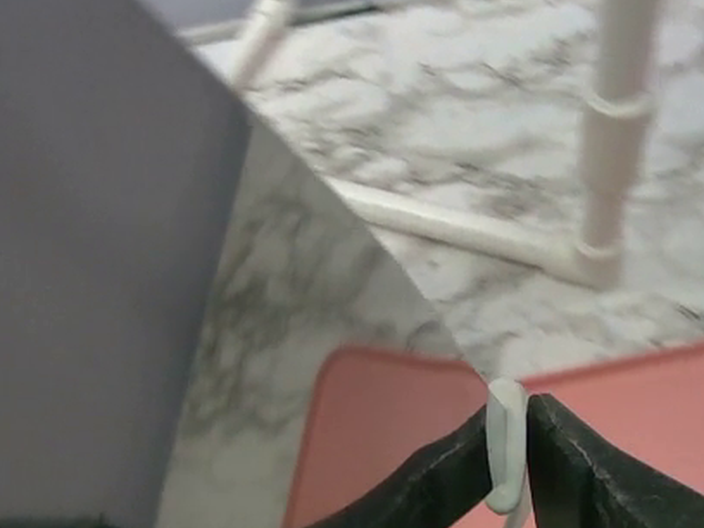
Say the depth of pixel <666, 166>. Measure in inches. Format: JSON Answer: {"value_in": 19.1}
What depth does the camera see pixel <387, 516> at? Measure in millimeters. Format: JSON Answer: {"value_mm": 94}
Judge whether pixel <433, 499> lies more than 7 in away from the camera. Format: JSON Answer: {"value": false}
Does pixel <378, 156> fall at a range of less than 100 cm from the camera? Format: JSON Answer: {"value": true}
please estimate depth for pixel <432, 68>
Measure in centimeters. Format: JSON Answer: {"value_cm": 60.3}
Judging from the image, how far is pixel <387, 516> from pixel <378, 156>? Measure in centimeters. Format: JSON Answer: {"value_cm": 48.9}
